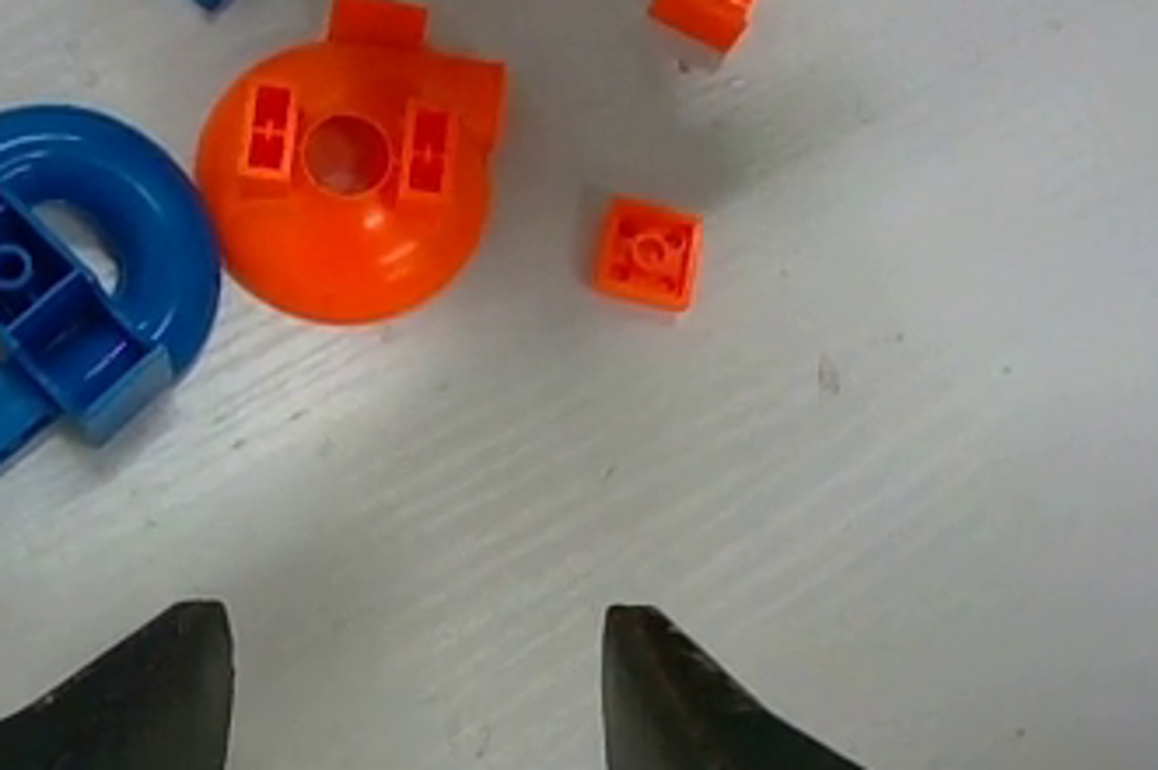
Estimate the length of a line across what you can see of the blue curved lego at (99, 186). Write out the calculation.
Physical size ≈ 4.1 cm
Endpoints: (26, 106), (215, 312)
Size in pixels = √((215 − 26)² + (312 − 106)²) = 280 px
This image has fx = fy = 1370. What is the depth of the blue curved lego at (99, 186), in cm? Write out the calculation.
Depth = focal length × physical size ÷ size in pixels = 1370 × 4.1 ÷ 280 = 20.1 cm
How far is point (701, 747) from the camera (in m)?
0.100
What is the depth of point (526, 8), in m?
0.235
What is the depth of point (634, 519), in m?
0.221
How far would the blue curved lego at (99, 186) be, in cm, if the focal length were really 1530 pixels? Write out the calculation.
Depth = focal length × physical size ÷ size in pixels = 1530 × 4.1 ÷ 280 = 22.4 cm
